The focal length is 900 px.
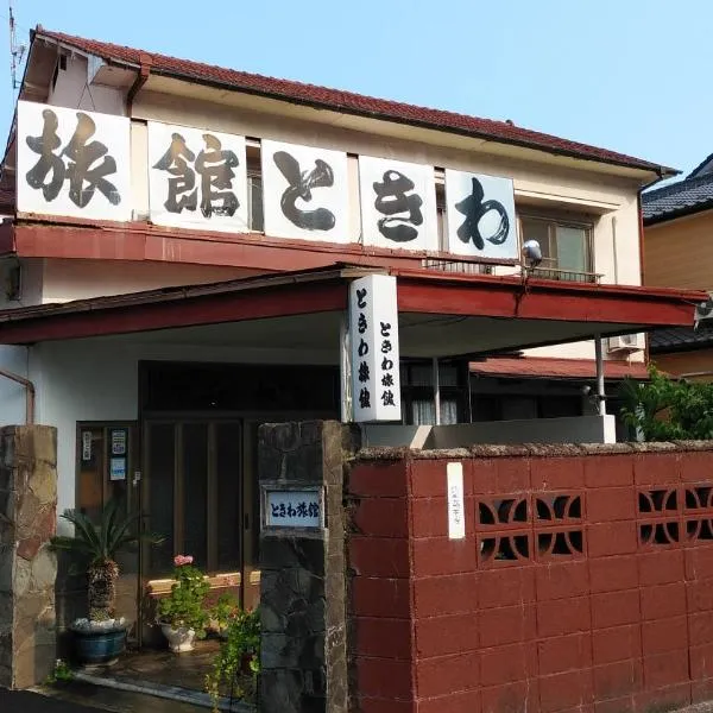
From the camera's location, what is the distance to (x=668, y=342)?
57.4ft

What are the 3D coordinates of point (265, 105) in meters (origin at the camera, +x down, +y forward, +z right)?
(-3.38, 12.12, -1.22)

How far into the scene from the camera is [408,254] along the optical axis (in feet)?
33.9

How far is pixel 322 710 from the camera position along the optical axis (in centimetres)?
625

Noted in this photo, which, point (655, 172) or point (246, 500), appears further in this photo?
point (655, 172)

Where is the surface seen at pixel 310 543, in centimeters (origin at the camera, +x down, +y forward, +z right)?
(135, 651, -33)

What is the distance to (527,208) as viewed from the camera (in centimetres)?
1505

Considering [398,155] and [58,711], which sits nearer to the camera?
[58,711]

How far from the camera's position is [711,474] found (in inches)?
313

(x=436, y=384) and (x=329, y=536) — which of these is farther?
(x=436, y=384)

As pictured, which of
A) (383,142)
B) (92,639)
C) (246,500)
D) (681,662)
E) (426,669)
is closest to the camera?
(426,669)

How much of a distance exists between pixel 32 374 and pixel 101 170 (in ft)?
7.72

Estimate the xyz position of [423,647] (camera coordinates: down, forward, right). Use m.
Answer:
(2.00, 6.21, 0.46)

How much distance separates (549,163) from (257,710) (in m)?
10.8

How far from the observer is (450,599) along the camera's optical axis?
21.0 feet

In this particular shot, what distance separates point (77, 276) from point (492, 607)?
20.3 ft

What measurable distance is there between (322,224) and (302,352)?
1.64 metres

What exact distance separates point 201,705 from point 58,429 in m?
3.46

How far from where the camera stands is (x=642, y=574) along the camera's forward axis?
738 centimetres

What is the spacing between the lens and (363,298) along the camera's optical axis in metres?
6.79

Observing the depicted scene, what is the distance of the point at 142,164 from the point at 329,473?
6020 mm

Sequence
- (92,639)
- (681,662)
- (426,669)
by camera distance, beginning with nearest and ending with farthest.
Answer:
1. (426,669)
2. (681,662)
3. (92,639)

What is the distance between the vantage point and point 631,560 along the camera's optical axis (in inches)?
289
